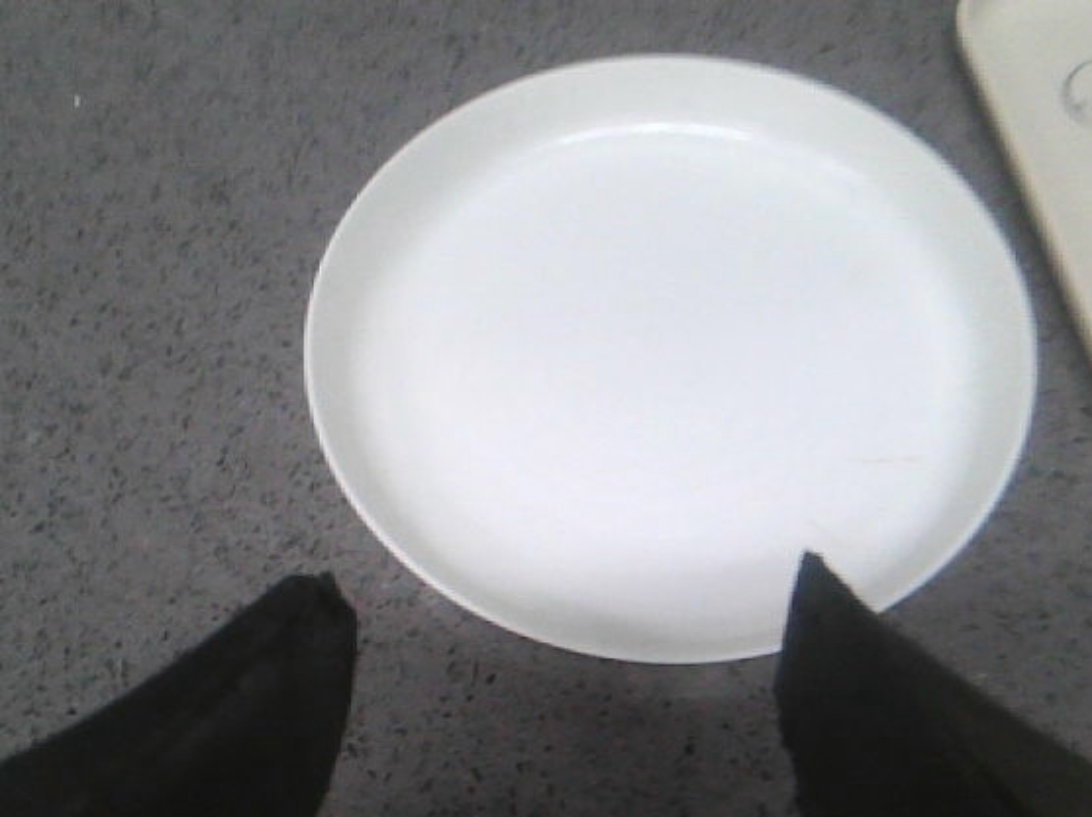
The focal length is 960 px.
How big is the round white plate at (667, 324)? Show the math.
Actual size: about 18.3 cm
Edges: (306, 359), (1034, 359)
Size in pixels = 1034 - 306 = 728 px
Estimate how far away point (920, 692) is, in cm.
8.7
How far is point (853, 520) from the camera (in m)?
0.24
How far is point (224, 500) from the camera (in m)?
0.26
